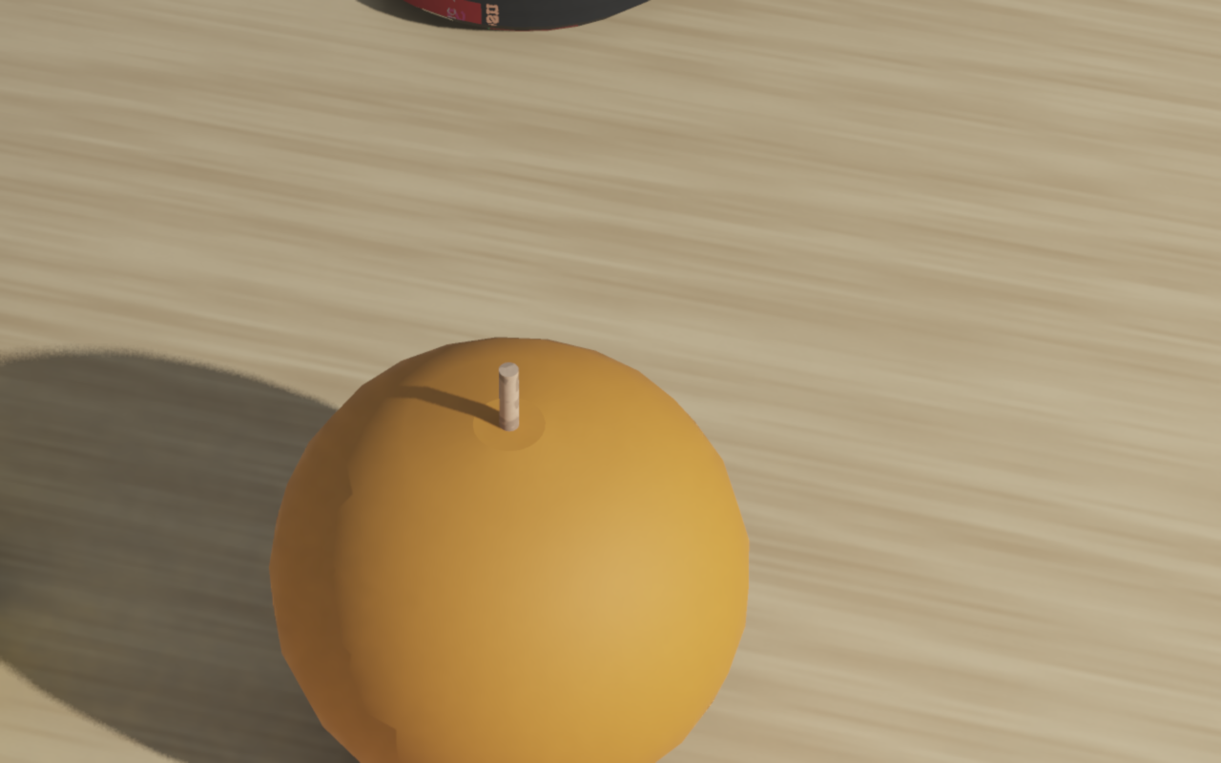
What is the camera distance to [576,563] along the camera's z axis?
361 mm

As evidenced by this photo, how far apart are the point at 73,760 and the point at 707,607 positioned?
0.318 ft

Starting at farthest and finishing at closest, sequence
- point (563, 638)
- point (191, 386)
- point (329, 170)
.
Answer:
point (329, 170) > point (191, 386) > point (563, 638)

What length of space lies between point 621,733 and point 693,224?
0.438ft

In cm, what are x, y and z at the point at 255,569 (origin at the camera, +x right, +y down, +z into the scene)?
(-5.3, 2.8, 42.9)

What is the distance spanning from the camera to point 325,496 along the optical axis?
37.2 cm

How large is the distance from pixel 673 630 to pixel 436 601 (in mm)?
31

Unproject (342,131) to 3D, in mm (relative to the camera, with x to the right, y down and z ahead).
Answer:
(-46, -43, 497)

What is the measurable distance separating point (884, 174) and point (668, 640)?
147 mm

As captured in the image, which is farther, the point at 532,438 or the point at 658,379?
the point at 658,379

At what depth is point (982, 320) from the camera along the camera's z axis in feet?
1.535

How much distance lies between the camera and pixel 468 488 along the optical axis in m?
0.364

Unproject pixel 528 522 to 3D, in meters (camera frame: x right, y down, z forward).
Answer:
(-0.010, 0.018, 0.361)

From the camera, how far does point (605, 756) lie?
1.221 feet

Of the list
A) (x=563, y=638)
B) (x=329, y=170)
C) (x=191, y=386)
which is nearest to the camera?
(x=563, y=638)

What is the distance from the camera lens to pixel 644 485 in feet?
1.209

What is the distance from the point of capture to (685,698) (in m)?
0.375

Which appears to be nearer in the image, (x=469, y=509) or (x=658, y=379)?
(x=469, y=509)

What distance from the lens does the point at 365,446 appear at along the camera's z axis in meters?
0.372

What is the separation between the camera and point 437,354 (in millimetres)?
385

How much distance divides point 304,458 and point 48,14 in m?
0.163

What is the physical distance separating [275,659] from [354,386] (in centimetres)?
5.5

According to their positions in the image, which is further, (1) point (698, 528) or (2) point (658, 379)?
(2) point (658, 379)
